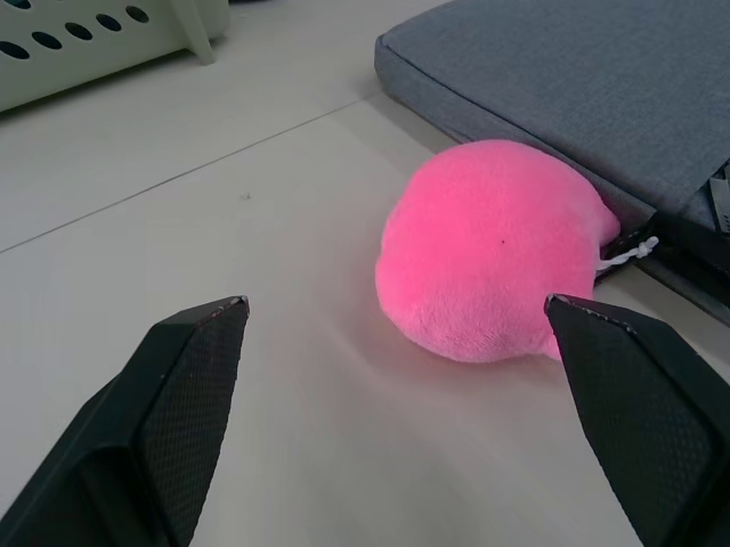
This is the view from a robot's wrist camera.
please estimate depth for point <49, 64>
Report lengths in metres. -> I'd say 0.278 m.
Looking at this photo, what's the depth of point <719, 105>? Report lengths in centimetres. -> Looks like 19.9 cm.
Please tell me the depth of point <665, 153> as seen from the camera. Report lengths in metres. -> 0.189 m or so.
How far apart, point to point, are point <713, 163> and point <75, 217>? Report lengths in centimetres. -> Around 32.3 cm, point to point.
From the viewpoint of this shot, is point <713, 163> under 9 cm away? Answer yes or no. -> no
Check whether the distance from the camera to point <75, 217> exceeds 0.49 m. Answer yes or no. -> no
